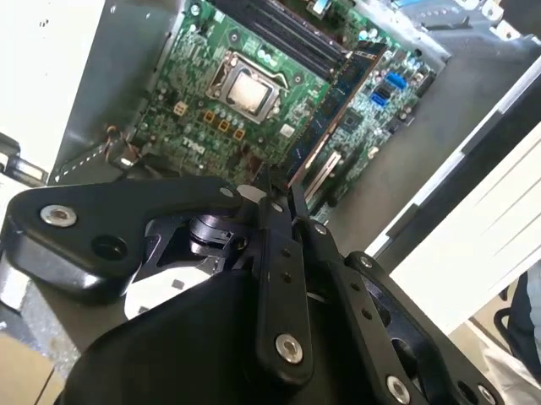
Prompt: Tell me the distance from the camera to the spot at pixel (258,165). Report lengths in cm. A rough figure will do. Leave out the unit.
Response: 39

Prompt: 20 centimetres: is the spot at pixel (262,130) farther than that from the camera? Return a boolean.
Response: True

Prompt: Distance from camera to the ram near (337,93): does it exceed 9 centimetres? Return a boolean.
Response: True

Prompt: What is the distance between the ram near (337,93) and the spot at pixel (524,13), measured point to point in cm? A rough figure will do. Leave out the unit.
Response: 14

